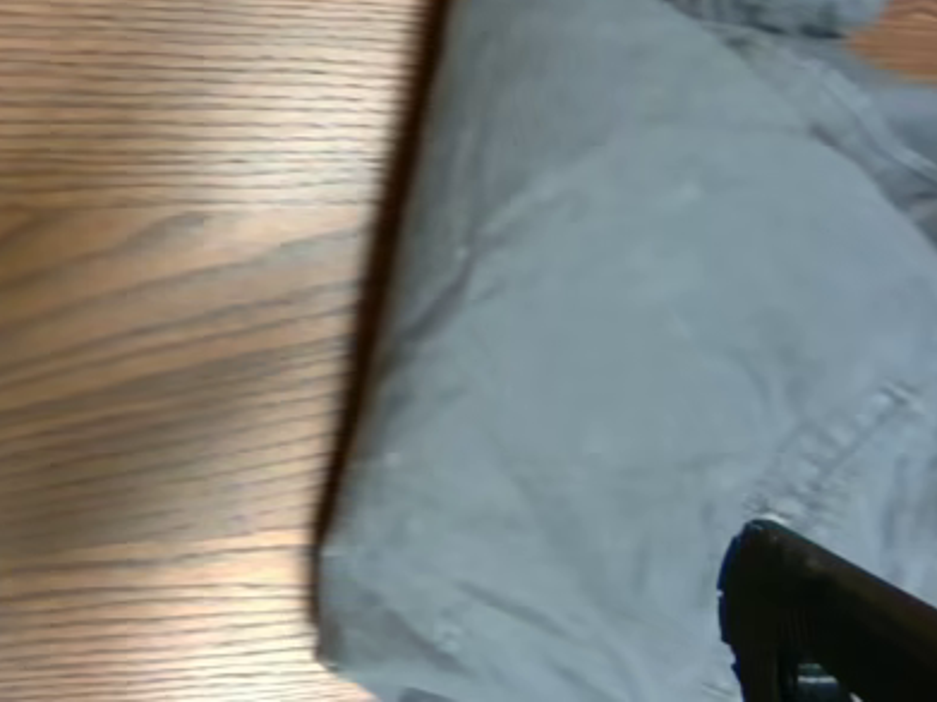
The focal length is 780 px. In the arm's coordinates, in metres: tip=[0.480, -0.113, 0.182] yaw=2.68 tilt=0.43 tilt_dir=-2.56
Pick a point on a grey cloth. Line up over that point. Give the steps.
Grey cloth: pixel (662, 401)
Where the gripper would land: (237, 321)
Offset right in the image ≈ 0.151 m
Offset up in the image ≈ -0.029 m
Image right, in the arm's axes = (cos(yaw), sin(yaw)) = (cos(2.68), sin(2.68)) = (-0.895, 0.445)
Image up, in the arm's axes = (-sin(yaw), cos(yaw)) = (-0.445, -0.895)
Move = offset right × image right + offset up × image up = 0.151 × (-0.895, 0.445) + (-0.029) × (-0.445, -0.895) = (-0.122, 0.093) m
New position = tip + move = (0.480, -0.113) + (-0.122, 0.093) = (0.358, -0.020) m
Distance to move = √((-0.122)² + 0.093²) = 0.153 m
Lined up before the move (within 0.02 m)? 0.153 ≥ 0.02, so no
